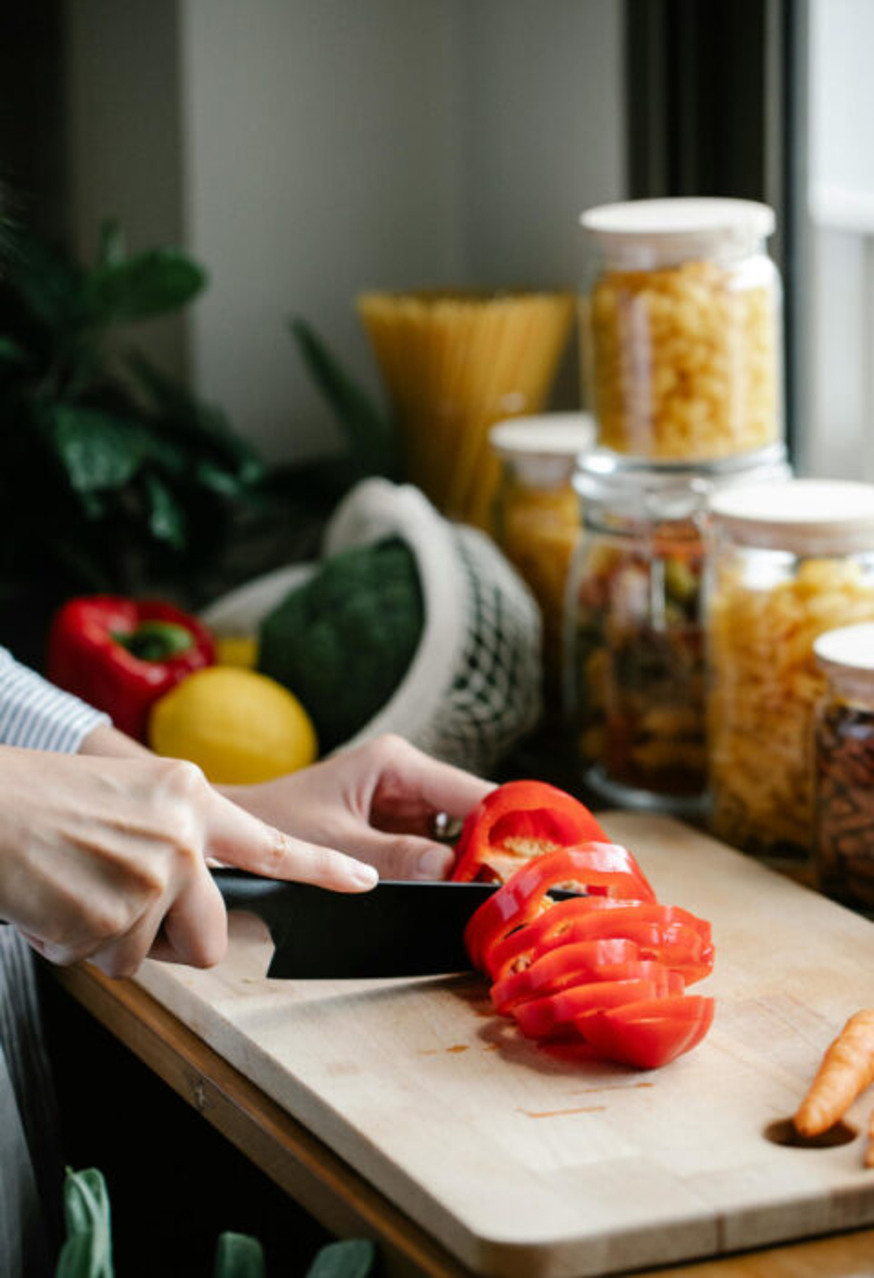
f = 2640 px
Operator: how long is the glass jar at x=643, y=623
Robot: Probably 0.6 ft.
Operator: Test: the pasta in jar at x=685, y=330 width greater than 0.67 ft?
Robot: No
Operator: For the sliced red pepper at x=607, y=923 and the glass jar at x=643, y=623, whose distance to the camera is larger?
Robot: The glass jar.
